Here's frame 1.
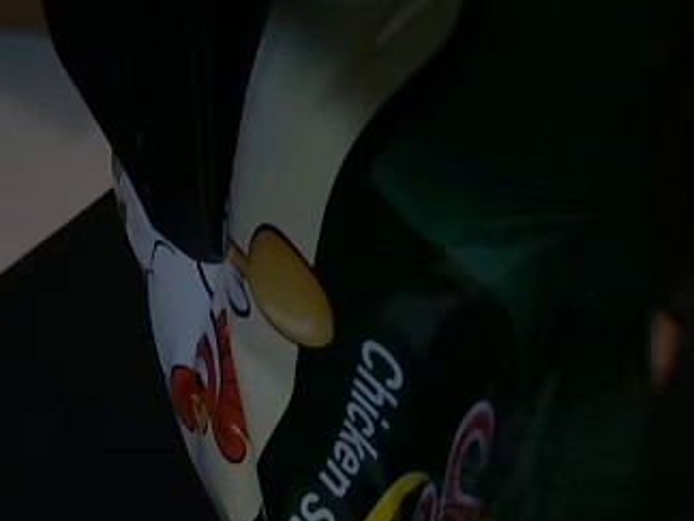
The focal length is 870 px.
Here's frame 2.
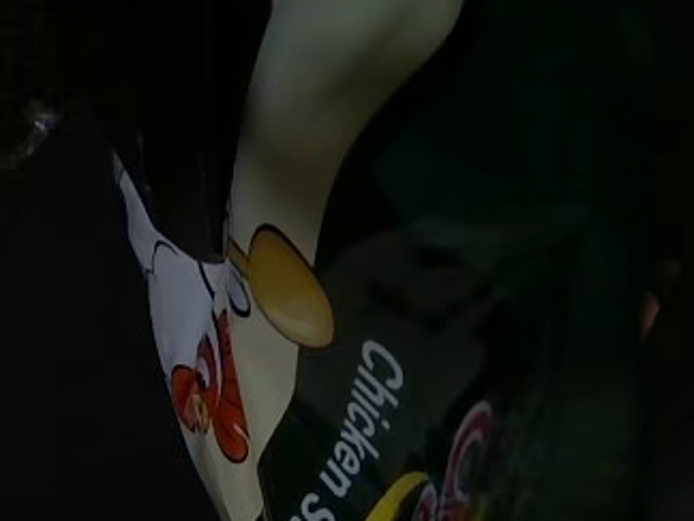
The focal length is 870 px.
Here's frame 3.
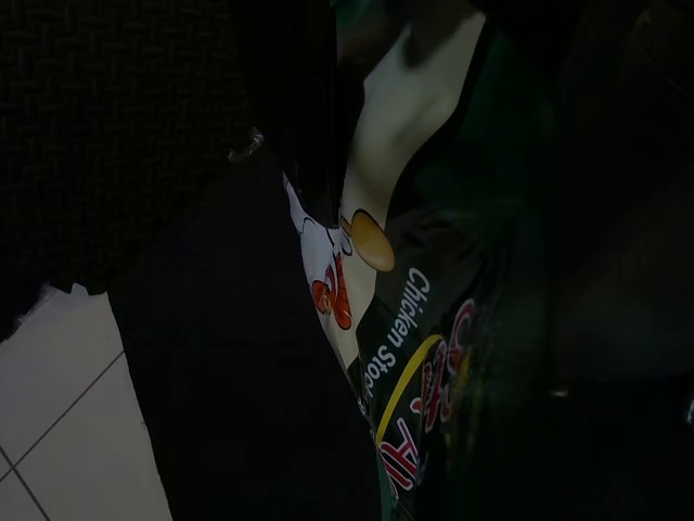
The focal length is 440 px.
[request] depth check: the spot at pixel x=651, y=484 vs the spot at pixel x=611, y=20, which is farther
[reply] the spot at pixel x=651, y=484
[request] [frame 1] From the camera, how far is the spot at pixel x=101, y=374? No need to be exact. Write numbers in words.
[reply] ten centimetres
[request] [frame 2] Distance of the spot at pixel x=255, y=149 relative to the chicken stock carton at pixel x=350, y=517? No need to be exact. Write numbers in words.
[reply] four centimetres
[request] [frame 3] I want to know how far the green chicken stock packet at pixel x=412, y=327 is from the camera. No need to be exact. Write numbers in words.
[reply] eight centimetres
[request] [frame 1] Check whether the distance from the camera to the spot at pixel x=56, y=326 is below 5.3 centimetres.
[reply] no
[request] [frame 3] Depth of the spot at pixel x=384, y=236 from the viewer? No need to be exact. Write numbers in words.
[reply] eight centimetres
